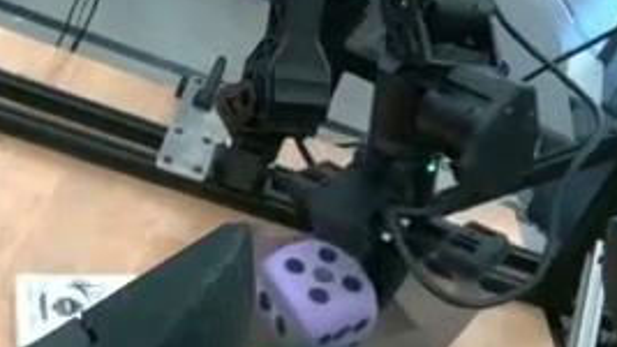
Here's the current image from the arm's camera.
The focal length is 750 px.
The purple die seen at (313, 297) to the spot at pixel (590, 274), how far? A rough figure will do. 33 centimetres
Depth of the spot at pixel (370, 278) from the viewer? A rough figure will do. 61 centimetres
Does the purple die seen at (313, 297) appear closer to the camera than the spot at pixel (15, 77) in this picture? yep
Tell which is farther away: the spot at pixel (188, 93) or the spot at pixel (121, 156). the spot at pixel (188, 93)
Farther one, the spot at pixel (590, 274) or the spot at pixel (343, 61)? the spot at pixel (343, 61)
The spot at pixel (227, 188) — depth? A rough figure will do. 75 centimetres
